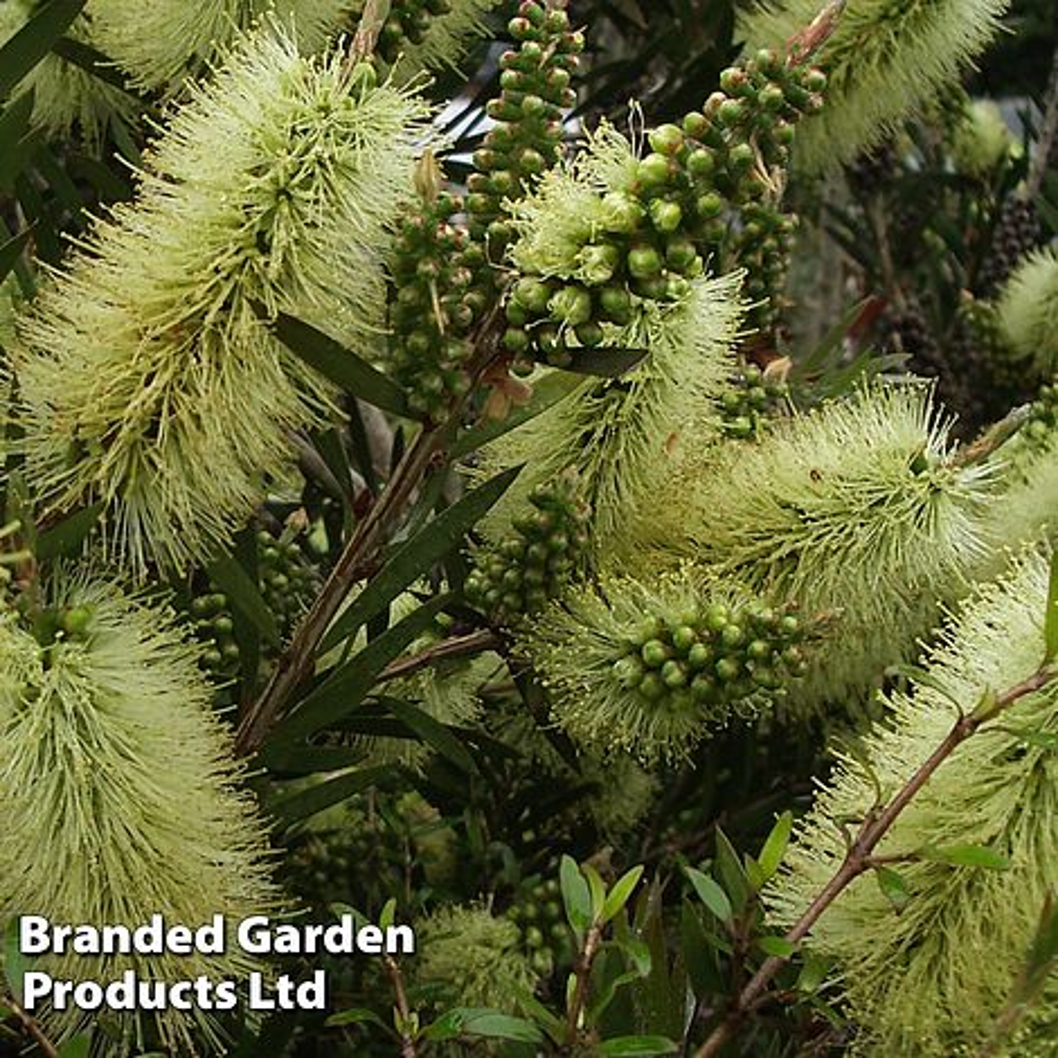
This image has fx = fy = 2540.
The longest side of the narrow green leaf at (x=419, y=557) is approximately 5.0 cm.
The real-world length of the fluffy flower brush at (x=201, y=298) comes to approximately 9.3 cm.
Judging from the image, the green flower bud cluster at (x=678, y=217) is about 7.0 cm long.
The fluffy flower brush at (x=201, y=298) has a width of 4.8 cm.
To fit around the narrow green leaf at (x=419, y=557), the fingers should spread 0.6 cm.
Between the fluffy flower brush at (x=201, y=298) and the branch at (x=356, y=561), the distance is 6.5 cm.
